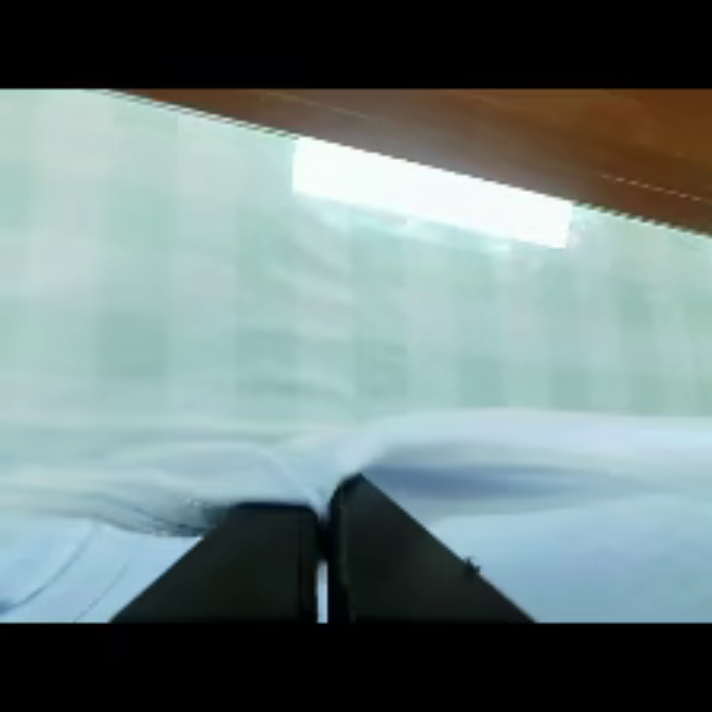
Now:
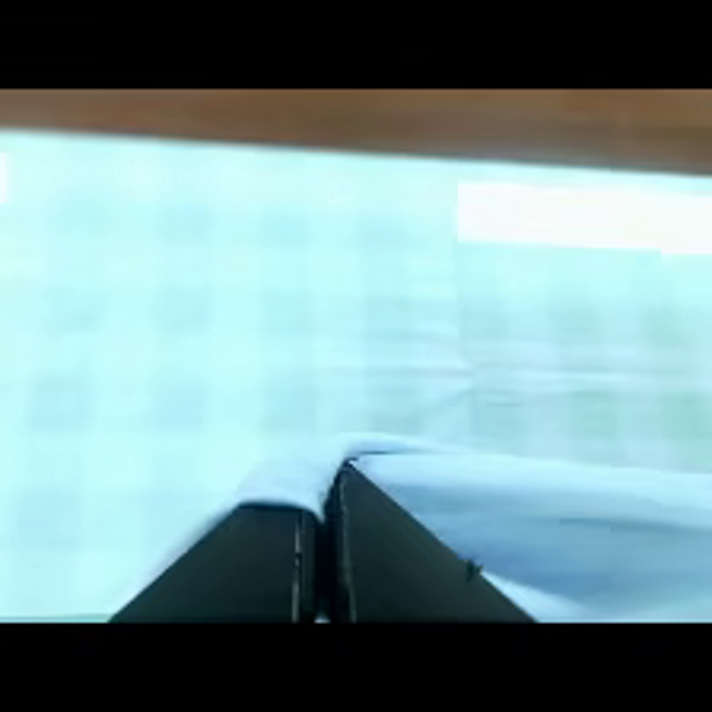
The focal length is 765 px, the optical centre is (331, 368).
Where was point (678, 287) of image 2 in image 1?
[574, 348]
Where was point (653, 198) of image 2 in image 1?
[553, 237]
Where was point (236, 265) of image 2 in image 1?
[38, 273]
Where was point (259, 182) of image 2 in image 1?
[79, 152]
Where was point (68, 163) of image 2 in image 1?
out of view
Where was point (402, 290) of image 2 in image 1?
[266, 328]
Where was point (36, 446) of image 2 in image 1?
out of view
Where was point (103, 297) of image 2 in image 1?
out of view
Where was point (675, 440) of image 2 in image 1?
[562, 534]
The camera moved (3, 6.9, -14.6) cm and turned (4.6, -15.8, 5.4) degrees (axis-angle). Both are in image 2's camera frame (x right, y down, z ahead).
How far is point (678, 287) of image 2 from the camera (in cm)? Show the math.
Match in image 1: (574, 348)
Lens distortion: small
Without the rotation = (574, 348) rotated by (-4.6, 15.8, -5.4) degrees = (835, 374)
Shift in x = 835 - 678 = 157 px
Pixels from centre = 835 - 331 = 504 px
Depth = (focal length · move right - pixels from centre · move ahead) / shift = (765 · 3 - 504 · (-14.6)) / 157 = (2295 - (-7358.4)) / 157 = 9653.4 / 157 = 61.5 cm
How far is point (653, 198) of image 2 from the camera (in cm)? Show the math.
Match in image 1: (553, 237)
Lens distortion: small
Without the rotation = (553, 237) rotated by (-4.6, 15.8, -5.4) degrees = (791, 254)
Shift in x = 791 - 653 = 138 px
Pixels from centre = 791 - 331 = 460 px
Depth = (focal length · move right - pixels from centre · move ahead) / shift = (765 · 3 - 460 · (-14.6)) / 138 = (2295 - (-6716)) / 138 = 9011 / 138 = 65.3 cm
